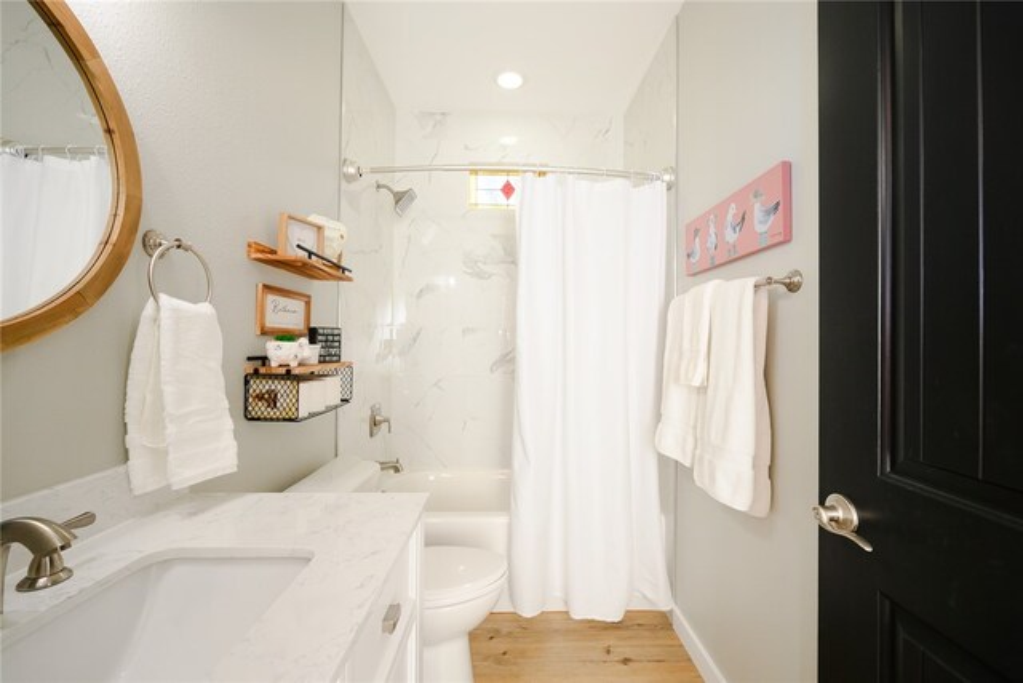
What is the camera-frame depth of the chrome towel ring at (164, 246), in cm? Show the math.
Opposite edges: (157, 232), (157, 304)
True size across the line of sight ~ 14.6 cm
Size in pixels = 304 - 232 = 72 px
Focal length ~ 400 px
Depth = focal length * true size / size in pixels = 400 * 14.6 / 72 = 81.1 cm
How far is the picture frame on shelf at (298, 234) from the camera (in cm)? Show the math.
Opposite edges: (277, 235), (323, 235)
True size across the line of sight ~ 14.0 cm
Size in pixels = 323 - 277 = 46 px
Depth = focal length * true size / size in pixels = 400 * 14.0 / 46 = 121.7 cm
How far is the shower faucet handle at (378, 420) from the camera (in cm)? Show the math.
Opposite edges: (374, 404), (374, 437)
True size across the line of sight ~ 16.8 cm
Size in pixels = 437 - 404 = 33 px
Depth = focal length * true size / size in pixels = 400 * 16.8 / 33 = 203.6 cm
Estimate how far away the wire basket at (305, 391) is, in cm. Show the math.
Opposite edges: (243, 395), (353, 390)
True size across the line of sight ~ 30.1 cm
Size in pixels = sqrt((353 - 243)**2 + (395 - 390)**2) = 110 px
Depth = focal length * true size / size in pixels = 400 * 30.1 / 110 = 109.5 cm
